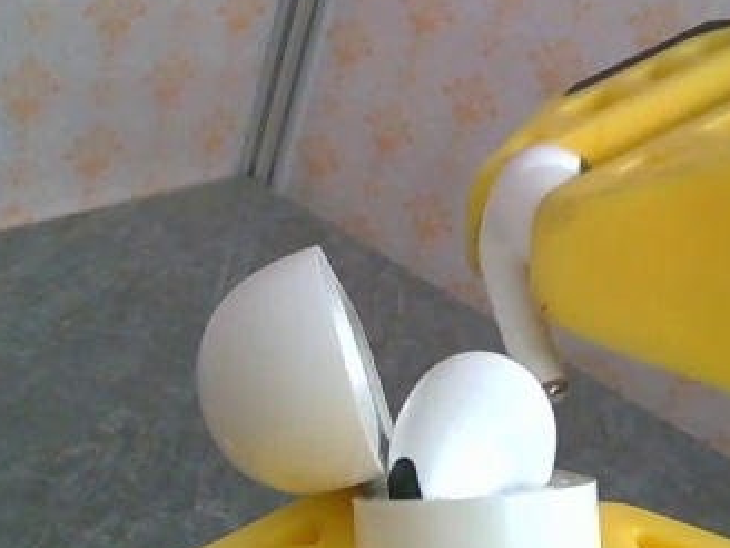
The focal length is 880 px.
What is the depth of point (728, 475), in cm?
68.3
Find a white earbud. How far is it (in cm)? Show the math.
Pixel: (475, 433)
Opposite edges: (395, 425), (555, 425)
Size in pixels = 555 - 395 = 160 px
Physical size ≈ 1.6 cm
Distance = focal length · physical size / size in pixels = 880 · 1.6 / 160 = 8.8 cm
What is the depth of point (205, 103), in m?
0.832
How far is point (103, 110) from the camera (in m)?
0.728
